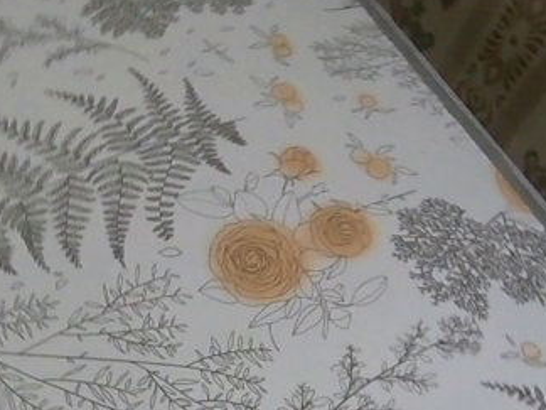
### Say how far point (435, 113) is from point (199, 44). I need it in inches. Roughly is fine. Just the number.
5

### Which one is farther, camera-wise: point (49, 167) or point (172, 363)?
point (49, 167)

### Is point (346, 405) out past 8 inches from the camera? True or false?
True

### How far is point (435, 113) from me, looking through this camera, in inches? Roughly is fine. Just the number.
14

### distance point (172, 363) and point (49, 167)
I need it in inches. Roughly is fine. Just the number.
4

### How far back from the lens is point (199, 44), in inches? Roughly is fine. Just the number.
14

